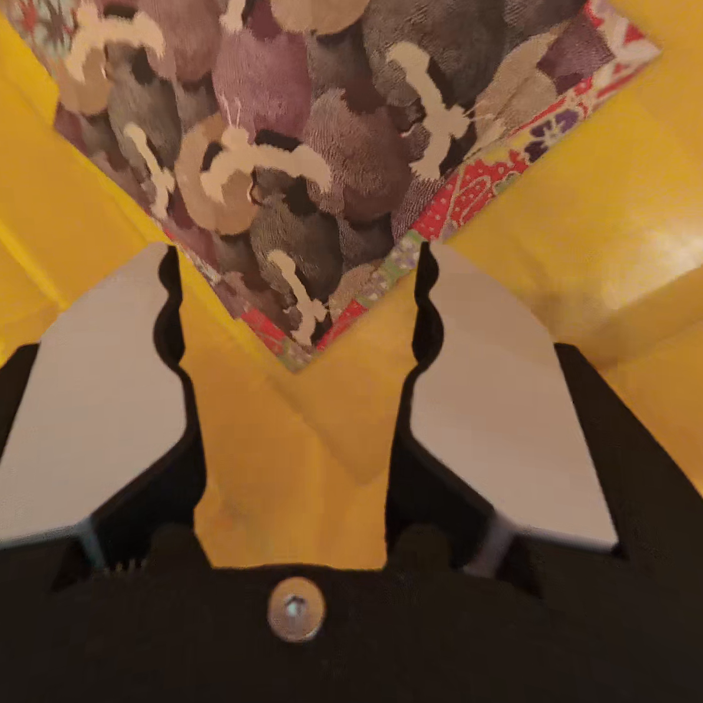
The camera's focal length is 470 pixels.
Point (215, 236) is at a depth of 0.178 m.
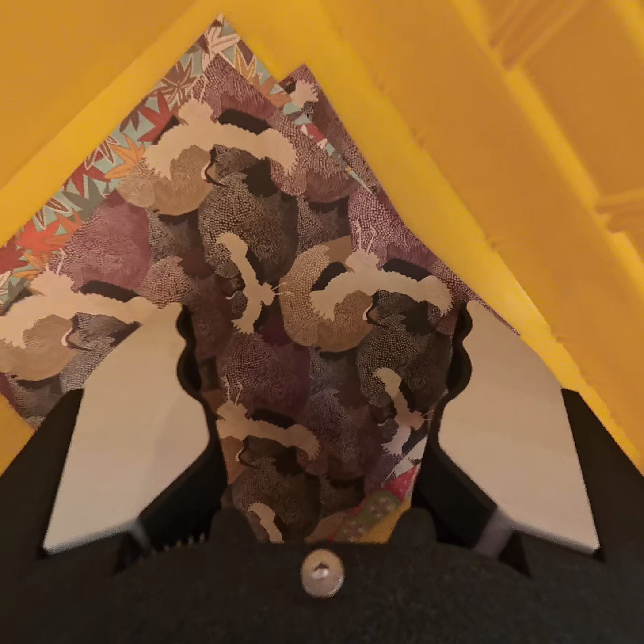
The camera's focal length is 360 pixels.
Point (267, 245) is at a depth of 0.136 m.
